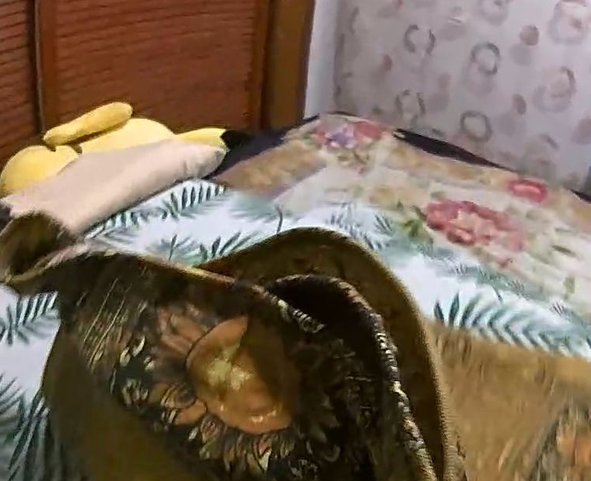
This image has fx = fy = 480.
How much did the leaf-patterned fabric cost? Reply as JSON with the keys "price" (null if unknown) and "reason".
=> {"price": null, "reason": "The photo can't show what the fabric cost."}
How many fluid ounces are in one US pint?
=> 16 fluid ounces
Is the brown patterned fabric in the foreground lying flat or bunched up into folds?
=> It is bunched up into raised folds.
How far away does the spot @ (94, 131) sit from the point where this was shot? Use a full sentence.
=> The depth of the spot @ (94, 131) is 916 millimeters.
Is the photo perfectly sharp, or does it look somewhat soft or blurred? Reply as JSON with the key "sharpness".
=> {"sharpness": "somewhat soft or blurred"}
